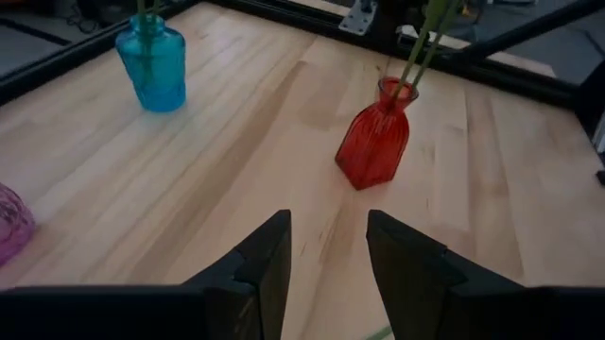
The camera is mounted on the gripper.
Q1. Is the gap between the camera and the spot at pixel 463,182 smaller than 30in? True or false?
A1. True

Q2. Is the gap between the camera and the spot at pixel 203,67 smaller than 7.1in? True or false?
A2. False

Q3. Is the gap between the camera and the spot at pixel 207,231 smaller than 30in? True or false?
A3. True

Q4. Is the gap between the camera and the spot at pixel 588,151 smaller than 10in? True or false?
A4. False

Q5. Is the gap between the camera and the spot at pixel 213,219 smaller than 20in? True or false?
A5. True

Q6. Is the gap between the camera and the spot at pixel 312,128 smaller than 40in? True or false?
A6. True

